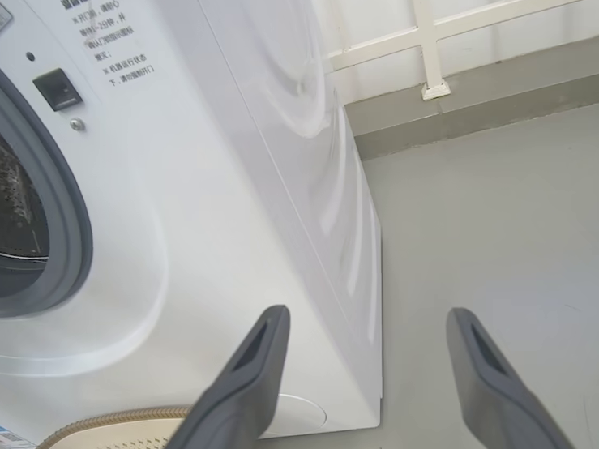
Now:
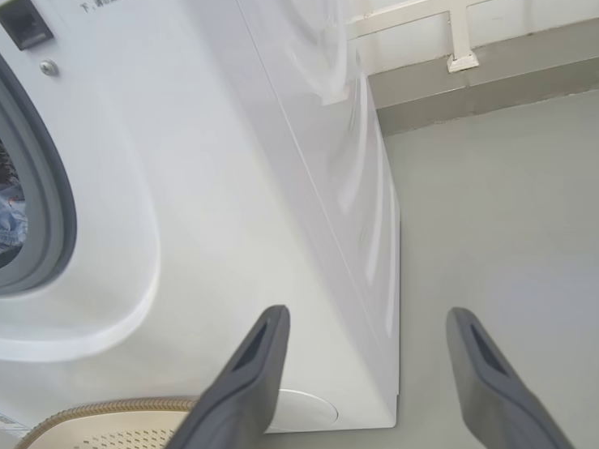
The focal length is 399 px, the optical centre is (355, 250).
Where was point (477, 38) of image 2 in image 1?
[449, 67]
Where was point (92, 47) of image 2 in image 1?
[116, 110]
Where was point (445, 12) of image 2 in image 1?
[417, 46]
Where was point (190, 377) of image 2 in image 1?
[187, 387]
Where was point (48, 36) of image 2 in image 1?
[78, 100]
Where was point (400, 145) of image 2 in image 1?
[378, 169]
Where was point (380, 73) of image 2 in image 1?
[358, 101]
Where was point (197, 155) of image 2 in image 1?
[200, 191]
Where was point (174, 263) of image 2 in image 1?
[179, 281]
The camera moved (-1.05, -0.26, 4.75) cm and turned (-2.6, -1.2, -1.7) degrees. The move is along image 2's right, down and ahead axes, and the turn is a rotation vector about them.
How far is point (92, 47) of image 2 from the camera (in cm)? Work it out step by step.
Match in image 1: (116, 110)
Lens distortion: too large to triangulate
Estimated depth ≈ 17.3 cm
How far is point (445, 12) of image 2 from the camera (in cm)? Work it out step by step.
Match in image 1: (417, 46)
Lens distortion: small
Without the rotation = (417, 46) rotated by (2.6, 1.2, 1.7) degrees = (434, 24)
Disparity in y = 24 - 12 = 12 px
Pixels from centre = 24 - 250 = -226 px
Depth = (focal length * move down - pixels from centre * move ahead) / disparity = (399 * (-0.26) - (-226) * 4.75) / 12 = (-103.74 - (-1073.5)) / 12 = 969.76 / 12 = 80.8 cm
